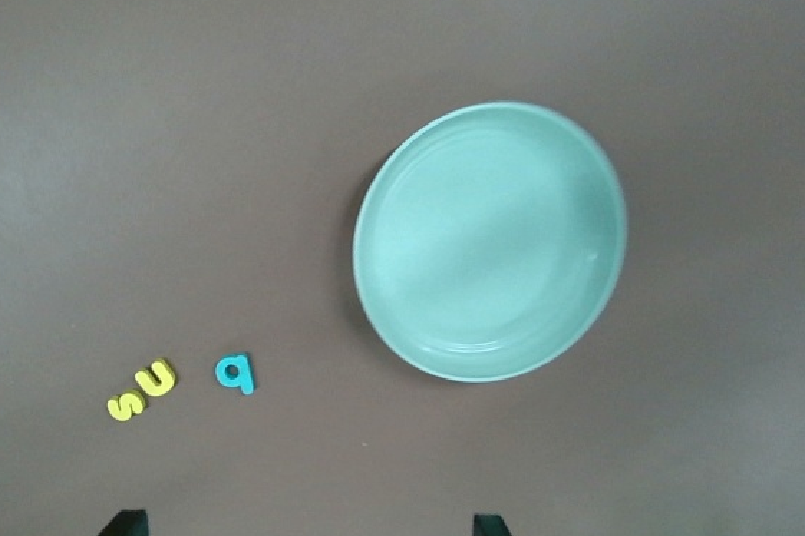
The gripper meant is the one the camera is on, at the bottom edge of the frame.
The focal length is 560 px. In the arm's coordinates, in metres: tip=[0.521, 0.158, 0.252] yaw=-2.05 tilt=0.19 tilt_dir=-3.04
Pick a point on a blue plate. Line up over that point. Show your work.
Blue plate: pixel (487, 254)
Going straight down, the gripper lands at: (296, 311)
Gap right in the picture ≈ 0.142 m
Gap up in the picture ≈ 0.039 m
Picture right, in the arm's axes = (cos(yaw), sin(yaw)) = (cos(-2.05), sin(-2.05)) = (-0.461, -0.887)
Picture up, in the arm's axes = (-sin(yaw), cos(yaw)) = (0.887, -0.461)
Move = gap right × picture right + gap up × picture up = 0.142 × (-0.461, -0.887) + 0.039 × (0.887, -0.461) = (-0.031, -0.144) m
New position = tip + move = (0.521, 0.158) + (-0.031, -0.144) = (0.490, 0.014) m
Distance to move = √((-0.031)² + (-0.144)²) = 0.147 m
Lined up to begin with (within 0.02 m)? 0.147 ≥ 0.02, so no
